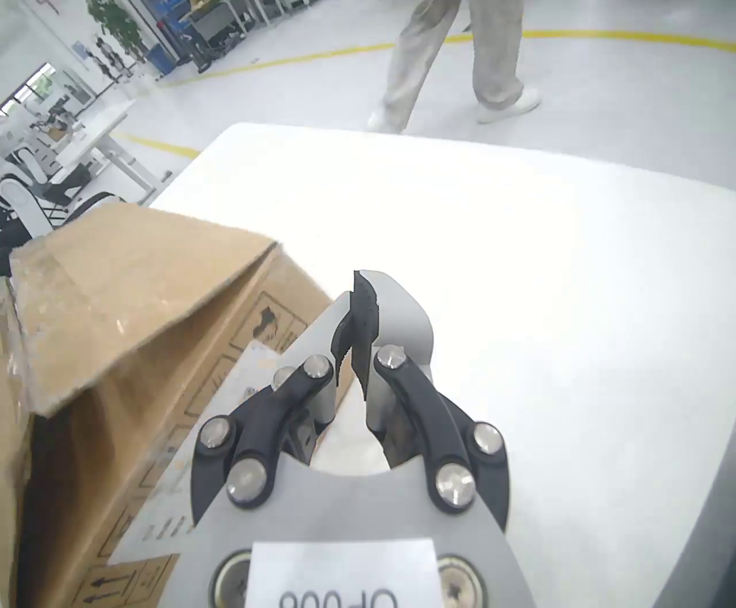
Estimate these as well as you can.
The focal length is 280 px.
> Kindly provide the distance between point (x=629, y=45) and point (x=289, y=162). Measure in millimetres.
1915 mm
> Kindly provide the distance between point (x=559, y=96) and point (x=617, y=155). Measure in millimetres.
462 mm
> How long would a straight line from point (x=532, y=190) to point (x=516, y=25) be? Measure in millimetres.
1131 mm
> What is the depth value of point (x=629, y=45)? Measure in millimetres.
1158 mm
